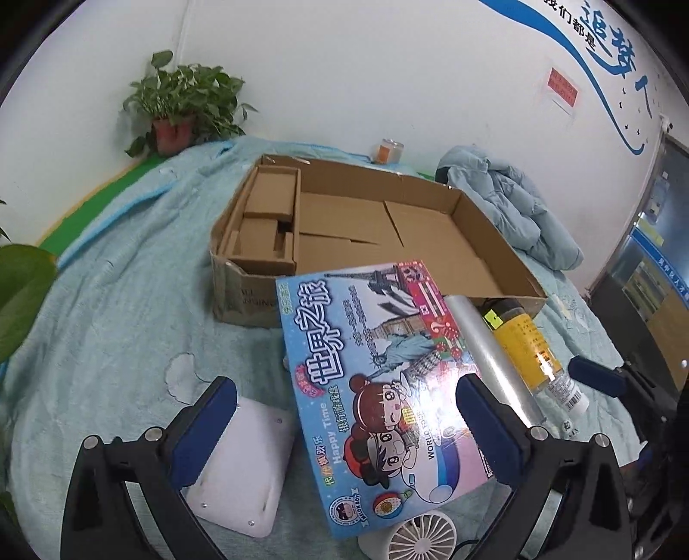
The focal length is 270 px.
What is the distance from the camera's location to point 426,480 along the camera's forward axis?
0.127 metres

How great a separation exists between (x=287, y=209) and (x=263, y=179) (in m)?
0.099

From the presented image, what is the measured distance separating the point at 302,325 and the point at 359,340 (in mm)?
40

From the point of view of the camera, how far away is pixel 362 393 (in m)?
0.157

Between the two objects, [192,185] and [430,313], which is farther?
[192,185]

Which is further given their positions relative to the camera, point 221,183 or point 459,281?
point 221,183

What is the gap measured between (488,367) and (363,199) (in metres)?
0.432

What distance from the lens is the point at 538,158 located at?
0.878m

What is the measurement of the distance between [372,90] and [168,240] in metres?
0.819

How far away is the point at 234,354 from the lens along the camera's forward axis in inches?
9.25

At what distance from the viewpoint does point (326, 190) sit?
506 millimetres

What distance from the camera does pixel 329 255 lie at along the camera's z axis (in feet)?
1.213

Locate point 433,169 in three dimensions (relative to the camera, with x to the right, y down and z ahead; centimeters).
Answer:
(35.8, -52.3, 93.5)

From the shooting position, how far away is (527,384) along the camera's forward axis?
0.696 feet

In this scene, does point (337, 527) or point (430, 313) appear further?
point (430, 313)

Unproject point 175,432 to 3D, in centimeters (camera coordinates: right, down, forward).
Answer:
(-5.1, 4.0, 6.0)

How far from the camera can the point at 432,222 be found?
51.7cm

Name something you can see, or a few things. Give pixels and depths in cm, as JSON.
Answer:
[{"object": "colourful board game box", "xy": [379, 379], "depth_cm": 16.3}, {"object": "open cardboard box", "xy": [487, 224], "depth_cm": 45.1}, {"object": "yellow bottle", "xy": [526, 345], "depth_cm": 22.9}, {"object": "small can", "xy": [388, 151], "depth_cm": 81.1}, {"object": "white block", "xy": [241, 465], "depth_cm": 15.0}, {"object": "folded blue quilt", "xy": [517, 207], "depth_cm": 56.1}]
